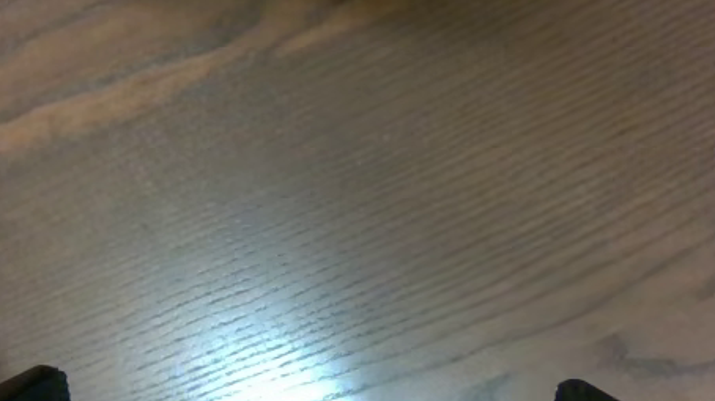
So how far is the point at x=555, y=268 from the point at x=503, y=381?
A) 0.062m
B) 0.132m
A)
what is distance of the point at x=555, y=268 to the camera
A) 2.316m
B) 1.103m
C) 0.250m
D) 0.525m
C)
Checking: how far is the point at x=503, y=381 from my camera right now?
A) 0.173m
B) 0.257m
B)
What depth does the camera see the point at x=326, y=286 at?
A) 0.240m
B) 0.961m
C) 1.921m
D) 0.480m
A)
Please determine how far apart the point at x=402, y=320 and the point at x=422, y=167 are.
A) 0.073m
B) 0.141m
A)
